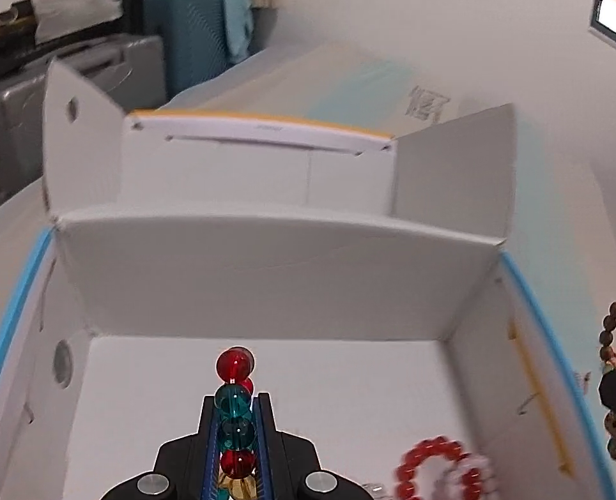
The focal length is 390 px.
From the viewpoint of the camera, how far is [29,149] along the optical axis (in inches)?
21.02

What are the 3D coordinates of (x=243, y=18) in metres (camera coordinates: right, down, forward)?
(-0.151, -0.683, 0.993)

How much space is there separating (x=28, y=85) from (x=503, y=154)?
66.6cm

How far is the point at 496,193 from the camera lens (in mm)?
306

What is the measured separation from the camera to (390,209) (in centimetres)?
51.0

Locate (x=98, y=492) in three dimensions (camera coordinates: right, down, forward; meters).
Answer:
(-0.134, 0.157, 0.194)

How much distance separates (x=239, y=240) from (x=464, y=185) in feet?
0.74

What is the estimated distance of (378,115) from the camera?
2.752 ft

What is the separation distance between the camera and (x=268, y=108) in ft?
2.49

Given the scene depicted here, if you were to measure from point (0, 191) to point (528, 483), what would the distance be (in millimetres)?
868

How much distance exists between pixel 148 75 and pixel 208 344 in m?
0.71

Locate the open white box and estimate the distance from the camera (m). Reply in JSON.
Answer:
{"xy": [269, 274], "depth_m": 0.277}

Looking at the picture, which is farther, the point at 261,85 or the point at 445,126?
the point at 261,85

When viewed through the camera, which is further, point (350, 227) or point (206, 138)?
point (206, 138)

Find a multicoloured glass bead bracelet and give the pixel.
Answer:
[236, 367]

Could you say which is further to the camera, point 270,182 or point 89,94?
point 270,182

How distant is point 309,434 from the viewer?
0.862 feet

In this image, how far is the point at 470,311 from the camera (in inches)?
12.83

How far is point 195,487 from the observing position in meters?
0.07

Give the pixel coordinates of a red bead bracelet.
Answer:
(439,472)
